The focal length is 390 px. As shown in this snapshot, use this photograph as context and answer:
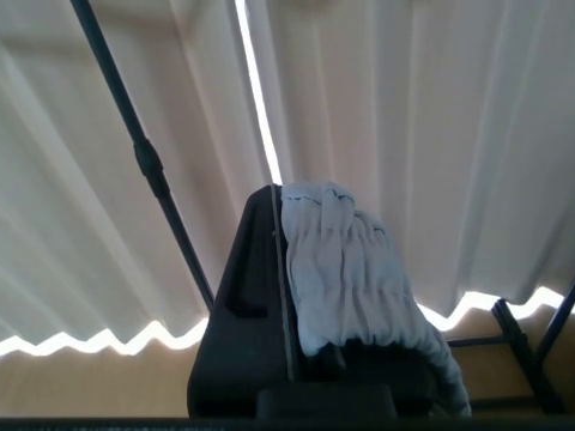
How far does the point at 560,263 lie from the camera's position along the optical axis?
1.077 m

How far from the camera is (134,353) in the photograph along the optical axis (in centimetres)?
128.0

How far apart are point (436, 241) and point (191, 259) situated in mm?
618

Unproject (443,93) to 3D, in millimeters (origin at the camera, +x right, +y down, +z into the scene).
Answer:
(285, -223, 740)

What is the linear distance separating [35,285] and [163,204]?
0.758 metres

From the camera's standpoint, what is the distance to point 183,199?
2.850 feet

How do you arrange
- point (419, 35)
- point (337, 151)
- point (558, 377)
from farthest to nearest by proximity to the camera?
point (558, 377) > point (337, 151) > point (419, 35)

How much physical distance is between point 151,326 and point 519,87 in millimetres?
1205

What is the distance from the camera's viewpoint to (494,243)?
1.046 metres

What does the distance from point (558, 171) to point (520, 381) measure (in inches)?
21.95

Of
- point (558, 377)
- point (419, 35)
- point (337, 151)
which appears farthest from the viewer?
point (558, 377)

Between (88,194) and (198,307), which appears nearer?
(88,194)

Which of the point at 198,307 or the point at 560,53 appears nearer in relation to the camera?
the point at 560,53

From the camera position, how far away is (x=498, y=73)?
68.7cm

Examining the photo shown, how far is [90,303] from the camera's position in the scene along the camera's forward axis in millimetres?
1147

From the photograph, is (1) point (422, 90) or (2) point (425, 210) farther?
(2) point (425, 210)

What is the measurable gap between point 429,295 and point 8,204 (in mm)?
1126

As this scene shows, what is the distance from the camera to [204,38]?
633 millimetres

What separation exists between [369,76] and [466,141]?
0.822ft

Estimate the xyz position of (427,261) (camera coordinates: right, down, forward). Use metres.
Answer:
(0.367, 0.121, 1.065)

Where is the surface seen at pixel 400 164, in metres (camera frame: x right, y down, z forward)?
(0.237, -0.107, 0.844)

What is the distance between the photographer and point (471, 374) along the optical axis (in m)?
1.086

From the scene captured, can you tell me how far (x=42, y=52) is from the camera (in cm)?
62.7
